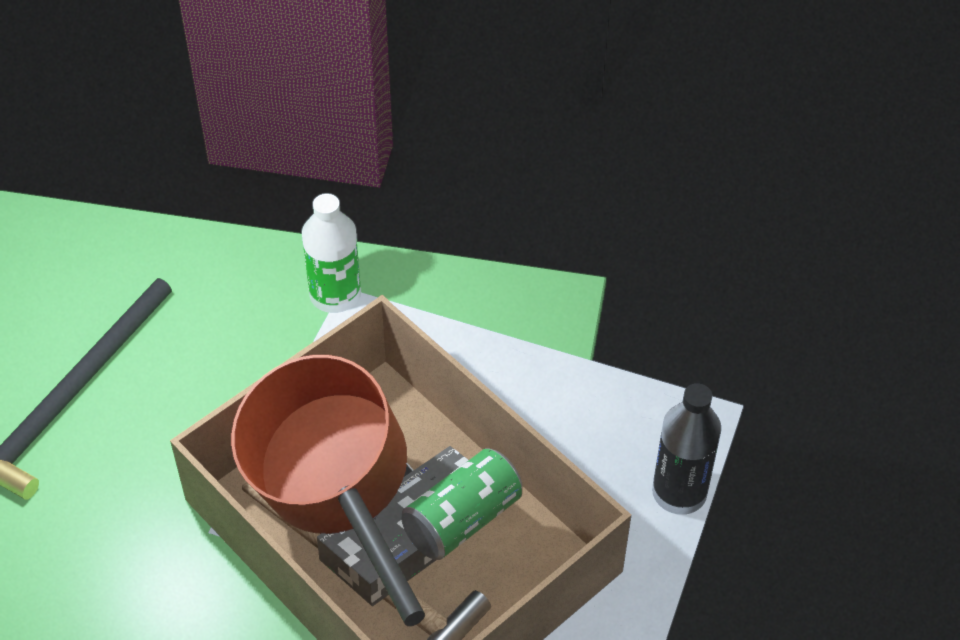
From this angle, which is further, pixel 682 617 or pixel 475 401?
pixel 682 617

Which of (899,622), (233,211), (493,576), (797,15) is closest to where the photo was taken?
(493,576)

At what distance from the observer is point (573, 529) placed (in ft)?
5.907

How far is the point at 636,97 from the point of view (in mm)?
3488

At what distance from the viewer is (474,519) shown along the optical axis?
1.685 metres

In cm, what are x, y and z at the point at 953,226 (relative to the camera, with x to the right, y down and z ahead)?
(95.6, -18.9, 326.3)

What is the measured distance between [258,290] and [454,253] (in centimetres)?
121.4

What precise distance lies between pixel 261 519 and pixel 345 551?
0.479ft

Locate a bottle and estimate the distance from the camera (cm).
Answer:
[331, 257], 191.8 cm

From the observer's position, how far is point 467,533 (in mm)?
1686

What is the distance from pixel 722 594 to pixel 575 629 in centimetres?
106.3

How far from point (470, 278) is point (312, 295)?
0.201m

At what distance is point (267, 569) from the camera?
1722mm

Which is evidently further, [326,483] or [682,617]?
[682,617]

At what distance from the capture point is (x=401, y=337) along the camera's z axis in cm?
187.3

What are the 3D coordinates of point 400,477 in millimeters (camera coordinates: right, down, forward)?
(-85, 169, 1733)

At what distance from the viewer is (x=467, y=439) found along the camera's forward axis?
6.173ft

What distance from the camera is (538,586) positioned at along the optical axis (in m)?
1.631
